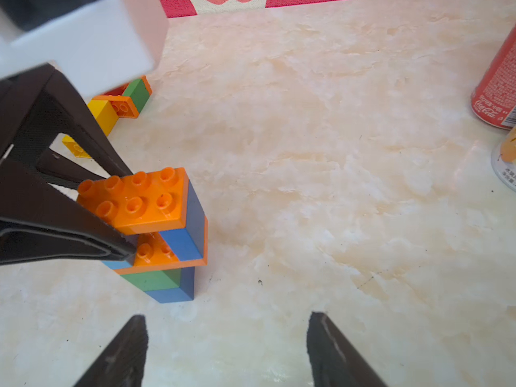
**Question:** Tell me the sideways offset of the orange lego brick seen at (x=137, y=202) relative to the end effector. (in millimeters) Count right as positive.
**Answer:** -47

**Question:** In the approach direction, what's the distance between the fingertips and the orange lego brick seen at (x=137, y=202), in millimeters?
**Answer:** 59

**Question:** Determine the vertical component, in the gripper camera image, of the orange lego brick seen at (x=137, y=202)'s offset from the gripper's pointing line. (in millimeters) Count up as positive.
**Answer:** +14

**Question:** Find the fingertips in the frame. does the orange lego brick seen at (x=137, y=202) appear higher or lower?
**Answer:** higher

